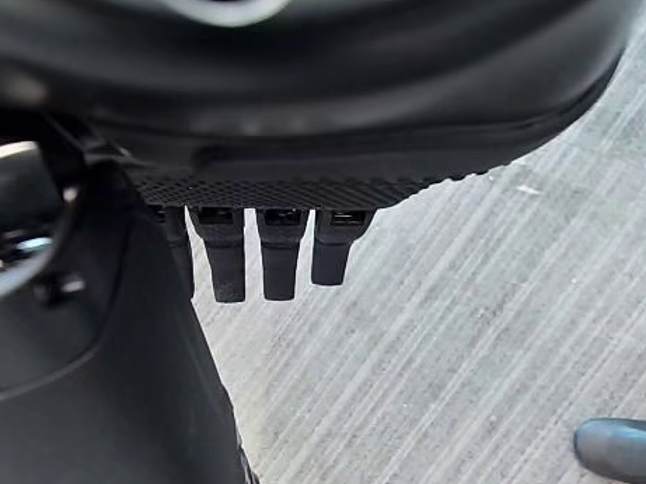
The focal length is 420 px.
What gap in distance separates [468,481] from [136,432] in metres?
0.54

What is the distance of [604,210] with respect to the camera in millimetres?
538

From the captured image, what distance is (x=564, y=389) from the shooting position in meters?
0.50

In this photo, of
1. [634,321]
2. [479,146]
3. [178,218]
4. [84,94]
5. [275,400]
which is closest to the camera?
[84,94]

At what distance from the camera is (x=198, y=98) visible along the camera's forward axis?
0.187 ft

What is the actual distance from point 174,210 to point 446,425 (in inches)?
19.84

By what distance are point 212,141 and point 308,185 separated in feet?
0.08

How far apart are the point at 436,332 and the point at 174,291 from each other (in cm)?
52.4

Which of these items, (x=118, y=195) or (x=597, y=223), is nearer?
(x=118, y=195)

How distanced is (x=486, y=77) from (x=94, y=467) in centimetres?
8.4

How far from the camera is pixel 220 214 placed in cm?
12.0

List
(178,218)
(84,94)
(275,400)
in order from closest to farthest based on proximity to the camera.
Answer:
(84,94) → (178,218) → (275,400)

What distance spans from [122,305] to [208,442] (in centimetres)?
3.5

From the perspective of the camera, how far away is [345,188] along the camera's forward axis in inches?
3.40

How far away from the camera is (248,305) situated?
65.9cm

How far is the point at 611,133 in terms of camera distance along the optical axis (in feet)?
1.83

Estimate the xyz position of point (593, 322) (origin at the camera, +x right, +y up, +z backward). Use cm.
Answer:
(30.3, -9.2, -51.1)

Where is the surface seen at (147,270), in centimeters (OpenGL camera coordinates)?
(-2.8, -0.5, -6.6)

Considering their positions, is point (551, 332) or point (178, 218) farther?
point (551, 332)

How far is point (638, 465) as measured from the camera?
17.91 inches

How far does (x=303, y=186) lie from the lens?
0.267 feet

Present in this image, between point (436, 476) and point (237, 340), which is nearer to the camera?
point (436, 476)

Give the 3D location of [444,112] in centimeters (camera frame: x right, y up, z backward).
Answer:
(1.9, 2.0, -6.9)
